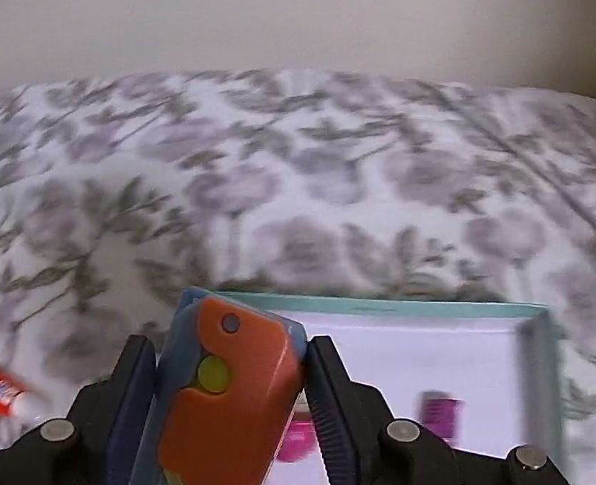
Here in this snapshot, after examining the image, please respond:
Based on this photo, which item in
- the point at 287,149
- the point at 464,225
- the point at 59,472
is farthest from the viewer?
the point at 287,149

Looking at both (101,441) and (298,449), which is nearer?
(101,441)

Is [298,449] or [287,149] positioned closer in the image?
[298,449]

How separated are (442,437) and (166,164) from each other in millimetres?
292

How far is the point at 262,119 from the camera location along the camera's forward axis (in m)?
0.384

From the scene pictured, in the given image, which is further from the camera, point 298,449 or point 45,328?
point 45,328

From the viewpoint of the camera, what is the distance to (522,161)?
35.2 cm

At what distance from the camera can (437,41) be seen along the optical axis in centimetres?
40.0

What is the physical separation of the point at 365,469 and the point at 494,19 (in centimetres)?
43.7

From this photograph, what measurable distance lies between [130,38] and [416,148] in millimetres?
309

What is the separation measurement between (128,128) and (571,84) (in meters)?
0.482

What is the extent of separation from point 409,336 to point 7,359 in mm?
278

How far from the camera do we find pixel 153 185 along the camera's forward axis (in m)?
0.343

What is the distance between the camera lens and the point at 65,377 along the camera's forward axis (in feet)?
0.846

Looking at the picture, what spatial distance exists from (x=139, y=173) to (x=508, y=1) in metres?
0.388

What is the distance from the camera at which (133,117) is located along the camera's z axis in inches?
15.45

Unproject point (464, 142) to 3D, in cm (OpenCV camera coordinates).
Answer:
(14.8, -8.5, 36.4)

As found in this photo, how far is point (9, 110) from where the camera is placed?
0.419 meters

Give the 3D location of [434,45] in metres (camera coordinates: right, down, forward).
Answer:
(0.144, -0.194, 0.403)

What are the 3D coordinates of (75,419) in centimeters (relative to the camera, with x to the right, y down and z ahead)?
(-4.5, 3.8, 7.9)

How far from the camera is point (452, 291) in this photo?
0.290m

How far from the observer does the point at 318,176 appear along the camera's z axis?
345mm

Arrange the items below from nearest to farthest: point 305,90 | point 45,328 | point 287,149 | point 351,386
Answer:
point 351,386 < point 45,328 < point 287,149 < point 305,90
